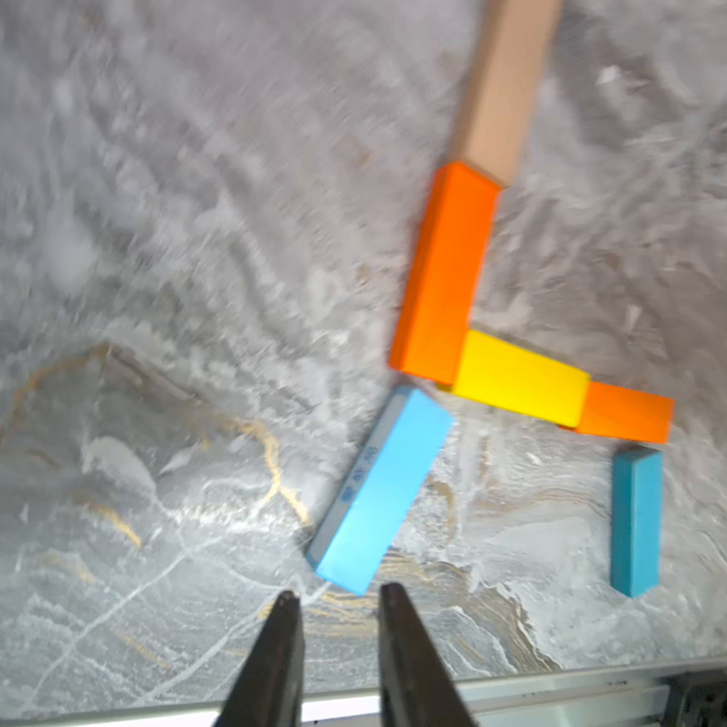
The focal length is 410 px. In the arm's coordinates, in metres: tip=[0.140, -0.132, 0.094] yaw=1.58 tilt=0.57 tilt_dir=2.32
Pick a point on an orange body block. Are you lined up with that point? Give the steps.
Orange body block: at (627, 413)
Spot straight below the gripper: (256, 483)
Offset right in the image ≈ 0.217 m
Offset up in the image ≈ 0.012 m
Image right, in the arm's axes = (cos(yaw), sin(yaw)) = (cos(1.58), sin(1.58)) = (-0.009, 1.000)
Image up, in the arm's axes = (-sin(yaw), cos(yaw)) = (-1.000, -0.009)
Move = offset right · image right + offset up · image up = 0.217 · (-0.009, 1.000) + 0.012 · (-1.000, -0.009) = (-0.014, 0.217) m
Goal = tip + move = (0.140, -0.132) + (-0.014, 0.217) = (0.126, 0.085) m
Distance to move = √((-0.014)² + 0.217²) = 0.217 m
Lined up (within 0.02 m)? 0.217 ≥ 0.02, so no
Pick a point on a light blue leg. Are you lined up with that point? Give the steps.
Light blue leg: at (380, 491)
Spot straight below the gripper: (256, 483)
Offset right in the image ≈ 0.050 m
Offset up in the image ≈ -0.006 m
Image right, in the arm's axes = (cos(yaw), sin(yaw)) = (cos(1.58), sin(1.58)) = (-0.009, 1.000)
Image up, in the arm's axes = (-sin(yaw), cos(yaw)) = (-1.000, -0.009)
Move = offset right · image right + offset up · image up = 0.050 · (-0.009, 1.000) + (-0.006) · (-1.000, -0.009) = (0.006, 0.050) m
Goal = tip + move = (0.140, -0.132) + (0.006, 0.050) = (0.146, -0.082) m
Distance to move = √(0.006² + 0.050²) = 0.050 m
Lined up (within 0.02 m)? 0.050 ≥ 0.02, so no
